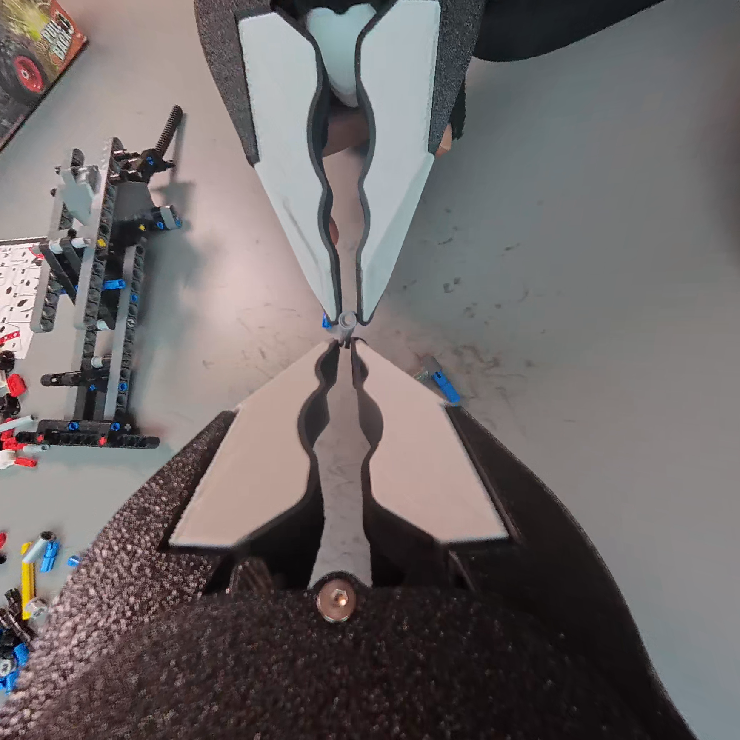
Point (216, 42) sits 11.4 centimeters from the camera.
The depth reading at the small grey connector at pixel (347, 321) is 14.5 centimeters.
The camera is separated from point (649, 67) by 19.1 centimeters.
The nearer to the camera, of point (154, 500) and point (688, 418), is point (154, 500).
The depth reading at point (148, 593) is 5.3 centimeters.
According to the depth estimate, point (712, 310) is 14.9 centimeters from the camera.
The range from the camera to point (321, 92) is 11.8 centimeters.
